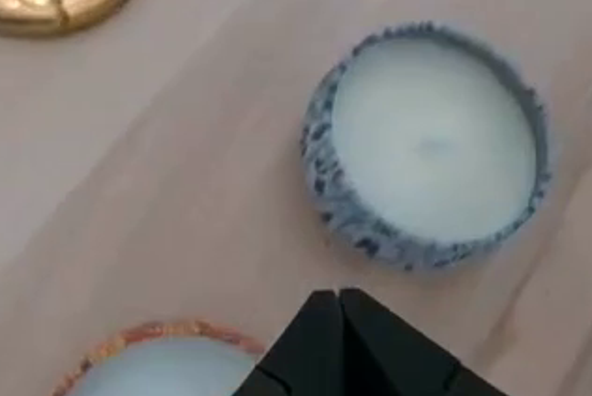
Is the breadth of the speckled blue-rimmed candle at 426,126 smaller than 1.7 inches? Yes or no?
no

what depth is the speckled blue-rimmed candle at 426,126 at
0.156 meters

